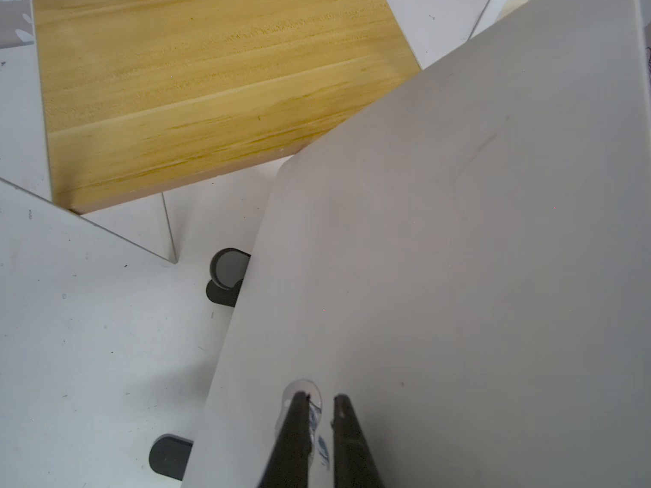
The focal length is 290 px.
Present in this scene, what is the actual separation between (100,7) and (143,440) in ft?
1.224

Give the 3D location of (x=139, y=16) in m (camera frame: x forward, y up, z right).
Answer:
(0.230, 0.171, -0.149)

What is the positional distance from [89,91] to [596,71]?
0.936 ft

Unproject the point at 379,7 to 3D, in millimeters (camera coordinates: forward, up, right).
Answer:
(249, 192, 47)

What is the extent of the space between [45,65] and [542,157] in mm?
317

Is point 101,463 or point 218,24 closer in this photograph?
point 218,24

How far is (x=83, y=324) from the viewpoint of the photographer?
32.0cm

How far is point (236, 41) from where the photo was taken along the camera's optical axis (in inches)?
8.98

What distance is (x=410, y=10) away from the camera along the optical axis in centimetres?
48.3

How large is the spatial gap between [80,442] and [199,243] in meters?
0.219

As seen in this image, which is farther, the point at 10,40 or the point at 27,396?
the point at 10,40

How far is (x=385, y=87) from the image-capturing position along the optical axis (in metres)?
0.227

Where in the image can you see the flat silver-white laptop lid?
(474, 259)

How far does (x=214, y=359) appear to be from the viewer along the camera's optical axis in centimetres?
32.1

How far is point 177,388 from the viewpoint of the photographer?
31.1 centimetres

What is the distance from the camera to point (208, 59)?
0.222 meters

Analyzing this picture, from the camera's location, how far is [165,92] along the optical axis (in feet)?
0.698

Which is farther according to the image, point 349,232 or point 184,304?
point 184,304

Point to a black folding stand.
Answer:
[225, 275]
